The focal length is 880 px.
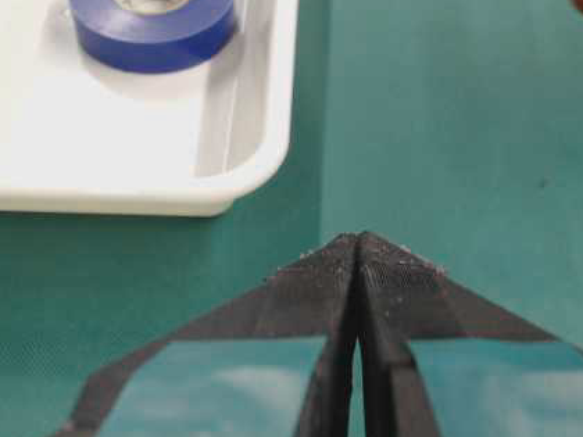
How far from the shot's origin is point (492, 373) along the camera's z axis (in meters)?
0.083

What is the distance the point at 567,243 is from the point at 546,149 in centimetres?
5.2

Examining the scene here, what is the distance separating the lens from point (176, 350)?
0.093 m

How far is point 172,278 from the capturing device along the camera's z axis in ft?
1.091

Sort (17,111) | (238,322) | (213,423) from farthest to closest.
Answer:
(17,111) > (238,322) > (213,423)

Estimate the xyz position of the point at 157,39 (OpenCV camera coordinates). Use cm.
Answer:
(-5.8, -7.8, 38.9)

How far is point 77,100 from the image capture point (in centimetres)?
39.3

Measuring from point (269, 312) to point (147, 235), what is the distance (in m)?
0.246

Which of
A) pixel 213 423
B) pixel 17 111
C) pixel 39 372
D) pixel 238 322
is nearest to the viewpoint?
pixel 213 423

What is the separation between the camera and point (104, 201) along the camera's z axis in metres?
0.322

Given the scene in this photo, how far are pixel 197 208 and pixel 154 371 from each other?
246 millimetres

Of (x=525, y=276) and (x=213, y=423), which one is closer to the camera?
(x=213, y=423)

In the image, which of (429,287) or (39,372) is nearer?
(429,287)

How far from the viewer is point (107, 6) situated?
0.400m

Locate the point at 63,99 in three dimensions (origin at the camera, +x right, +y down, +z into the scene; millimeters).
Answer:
(-100, -52, 393)

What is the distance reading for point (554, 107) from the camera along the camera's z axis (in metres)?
0.395

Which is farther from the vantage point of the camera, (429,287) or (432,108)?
(432,108)

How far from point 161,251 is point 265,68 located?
0.090m

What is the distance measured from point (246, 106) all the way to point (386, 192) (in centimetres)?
7.4

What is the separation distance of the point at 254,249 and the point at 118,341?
63mm

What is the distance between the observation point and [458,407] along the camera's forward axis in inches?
3.14

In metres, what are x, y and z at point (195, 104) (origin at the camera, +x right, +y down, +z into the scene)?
(-0.042, -0.050, 0.391)

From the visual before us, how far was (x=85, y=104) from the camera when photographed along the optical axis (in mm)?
391
